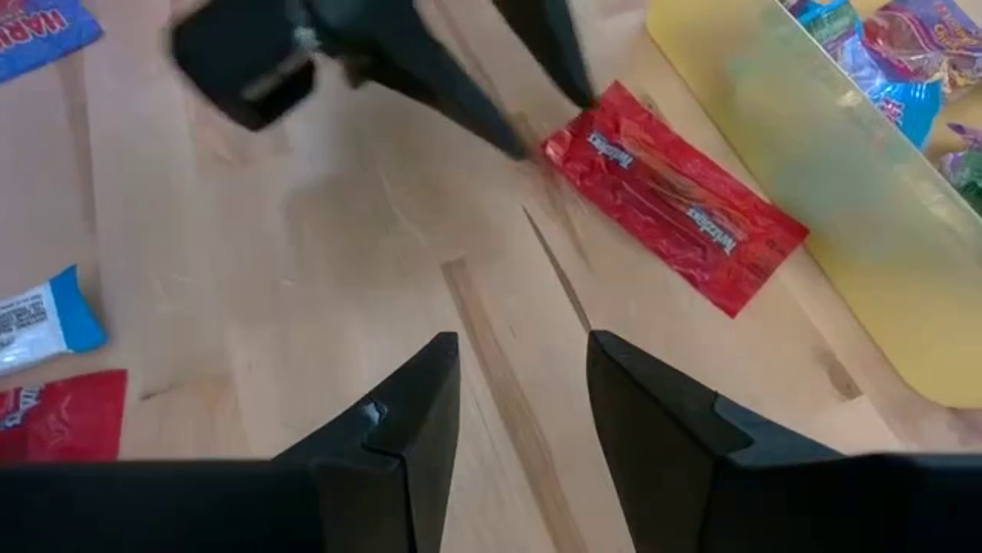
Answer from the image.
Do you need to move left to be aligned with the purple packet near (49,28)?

Yes.

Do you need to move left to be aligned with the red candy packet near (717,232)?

No.

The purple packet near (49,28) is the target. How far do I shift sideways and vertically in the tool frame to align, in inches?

The gripper should go 9.4 inches left and 3.3 inches up.

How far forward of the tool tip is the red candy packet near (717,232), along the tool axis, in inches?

4.2 inches forward.

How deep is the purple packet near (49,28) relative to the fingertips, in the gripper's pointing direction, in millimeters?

Close to 189 millimeters.

